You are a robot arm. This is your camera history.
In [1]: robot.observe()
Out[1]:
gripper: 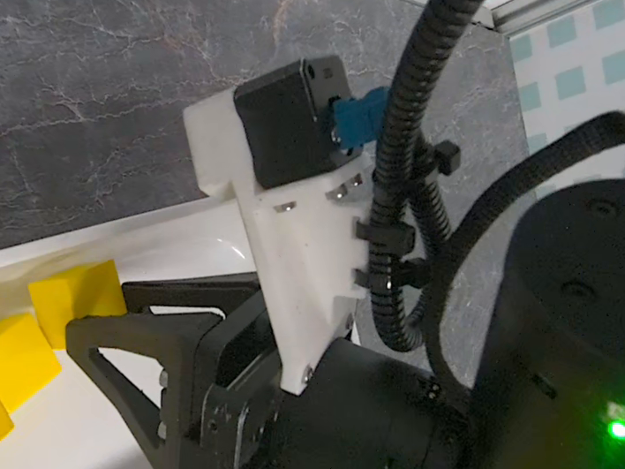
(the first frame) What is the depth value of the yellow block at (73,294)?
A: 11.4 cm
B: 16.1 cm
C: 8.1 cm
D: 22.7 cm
D

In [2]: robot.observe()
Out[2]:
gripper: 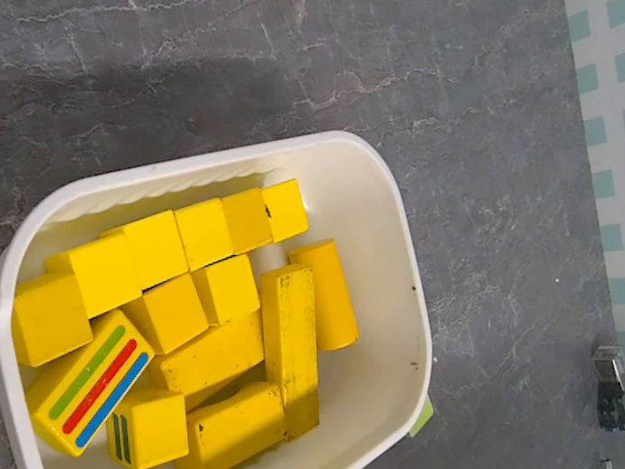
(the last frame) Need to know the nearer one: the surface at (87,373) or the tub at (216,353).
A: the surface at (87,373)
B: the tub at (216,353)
A

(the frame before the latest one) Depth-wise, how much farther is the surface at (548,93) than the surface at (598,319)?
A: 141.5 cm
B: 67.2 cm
B

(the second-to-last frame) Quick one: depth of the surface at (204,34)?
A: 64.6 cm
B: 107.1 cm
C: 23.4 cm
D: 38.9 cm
D

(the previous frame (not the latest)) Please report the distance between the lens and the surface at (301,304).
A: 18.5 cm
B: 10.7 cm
A

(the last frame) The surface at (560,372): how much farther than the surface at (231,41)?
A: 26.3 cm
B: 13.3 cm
A

